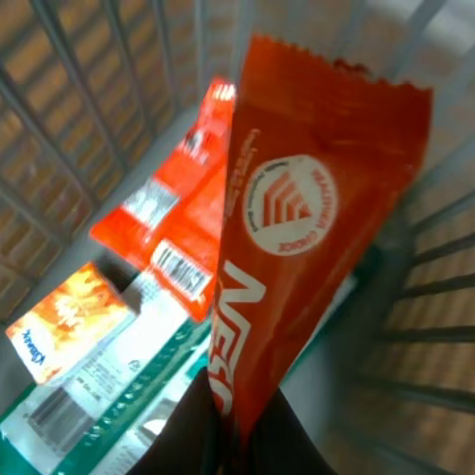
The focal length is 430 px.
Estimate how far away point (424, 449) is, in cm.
20.5
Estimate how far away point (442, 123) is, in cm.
27.3
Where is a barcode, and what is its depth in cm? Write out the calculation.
Pixel: (61, 421)
Edges: (42, 403), (78, 440)
Apparent span = √((78 − 42)² + (440 − 403)²) = 52 px
Actual span ≈ 3.5 cm
Distance from the camera = focal length × actual span / apparent span = 430 × 3.5 / 52 = 28.9 cm
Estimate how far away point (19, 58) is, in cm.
19.4
